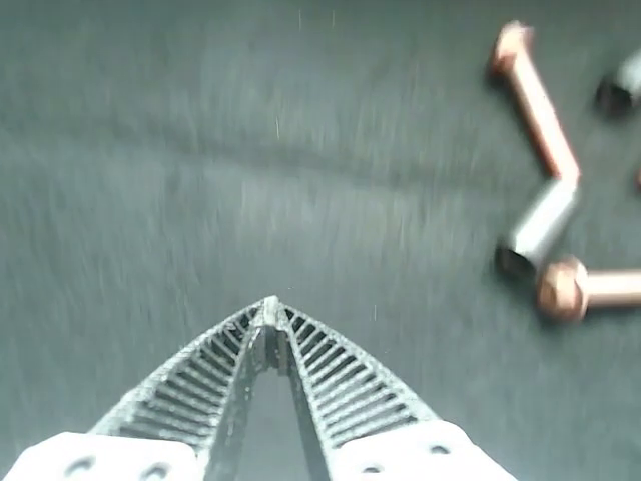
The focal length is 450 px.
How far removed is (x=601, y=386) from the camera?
0.511ft

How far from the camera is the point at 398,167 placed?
190 mm

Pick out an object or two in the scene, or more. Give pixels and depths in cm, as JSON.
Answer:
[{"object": "sleeve", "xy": [536, 230], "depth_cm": 16.2}]

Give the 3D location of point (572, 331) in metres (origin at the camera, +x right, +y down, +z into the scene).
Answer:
(0.093, 0.035, 0.163)

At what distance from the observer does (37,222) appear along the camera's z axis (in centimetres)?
17.4

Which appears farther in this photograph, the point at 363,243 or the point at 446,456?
the point at 363,243

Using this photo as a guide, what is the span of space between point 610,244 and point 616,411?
6.3 cm

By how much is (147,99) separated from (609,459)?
22.0 centimetres

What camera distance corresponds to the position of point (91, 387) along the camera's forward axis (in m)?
0.152

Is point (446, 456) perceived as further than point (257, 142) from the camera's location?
No

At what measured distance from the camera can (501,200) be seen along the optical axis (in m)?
0.185

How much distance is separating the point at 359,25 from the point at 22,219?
0.562 ft

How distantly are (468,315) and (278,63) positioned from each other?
137 millimetres

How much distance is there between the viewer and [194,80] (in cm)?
20.5

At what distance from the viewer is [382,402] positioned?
0.287ft

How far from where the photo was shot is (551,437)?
0.489 feet

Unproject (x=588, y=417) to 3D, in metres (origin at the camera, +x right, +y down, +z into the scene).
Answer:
(0.092, 0.061, 0.152)

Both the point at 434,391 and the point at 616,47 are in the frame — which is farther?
the point at 616,47
